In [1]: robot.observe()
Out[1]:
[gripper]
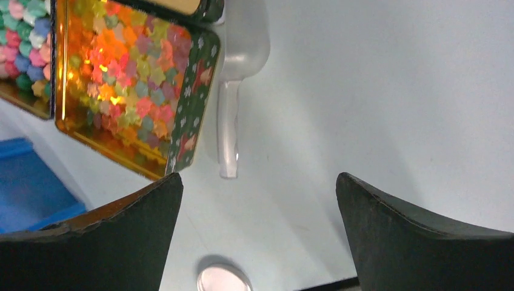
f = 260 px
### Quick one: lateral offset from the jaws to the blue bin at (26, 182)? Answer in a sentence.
Measured left/right from the fingertips, the blue bin at (26, 182) sits 0.351m left.

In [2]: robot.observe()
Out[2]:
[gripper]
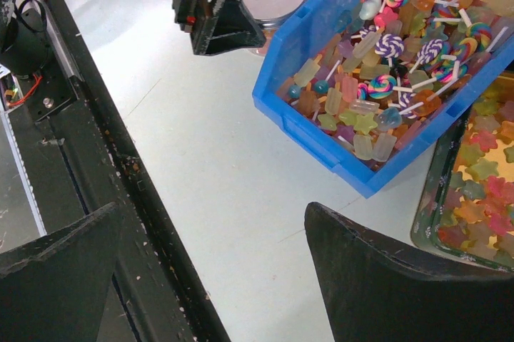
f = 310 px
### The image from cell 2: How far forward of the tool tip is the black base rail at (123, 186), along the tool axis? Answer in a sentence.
The forward distance from the fingertips along the tool axis to the black base rail at (123, 186) is 0.146m.

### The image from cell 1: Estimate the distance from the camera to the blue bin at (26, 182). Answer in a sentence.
The blue bin at (26, 182) sits 0.391m from the camera.

